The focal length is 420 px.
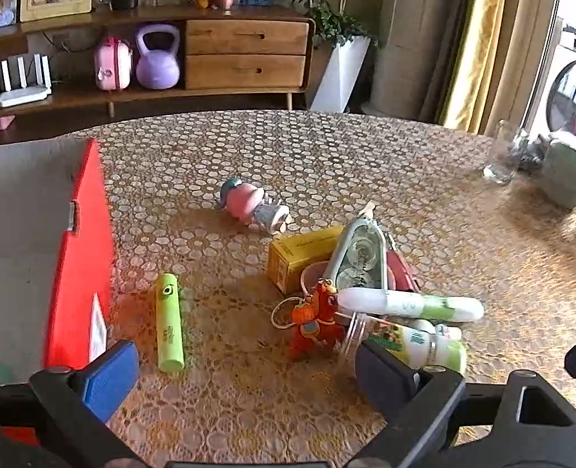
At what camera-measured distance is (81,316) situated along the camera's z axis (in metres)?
0.191

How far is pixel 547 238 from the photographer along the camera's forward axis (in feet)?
1.488

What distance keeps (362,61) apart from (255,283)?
1892 mm

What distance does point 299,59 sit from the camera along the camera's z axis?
1.641 metres

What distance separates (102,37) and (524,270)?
70.96 inches

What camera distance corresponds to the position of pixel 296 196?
443 mm

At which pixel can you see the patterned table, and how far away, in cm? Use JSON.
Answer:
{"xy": [364, 154], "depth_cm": 54.4}

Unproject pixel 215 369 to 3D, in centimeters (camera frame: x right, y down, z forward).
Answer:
(-4.7, 8.9, 26.3)

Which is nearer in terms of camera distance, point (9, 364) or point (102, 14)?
point (9, 364)

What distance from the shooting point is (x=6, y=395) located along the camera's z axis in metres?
0.078

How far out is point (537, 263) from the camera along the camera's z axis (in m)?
0.409

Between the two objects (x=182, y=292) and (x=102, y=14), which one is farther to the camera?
(x=102, y=14)

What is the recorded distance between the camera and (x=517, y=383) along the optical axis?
0.087 meters

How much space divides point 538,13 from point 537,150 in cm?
128.9

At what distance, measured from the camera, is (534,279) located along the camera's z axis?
38.6 cm

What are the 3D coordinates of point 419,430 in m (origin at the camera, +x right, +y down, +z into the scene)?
(0.027, 0.038, 0.073)

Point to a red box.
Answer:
(82, 266)

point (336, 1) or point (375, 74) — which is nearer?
point (336, 1)

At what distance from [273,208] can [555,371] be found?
0.294m
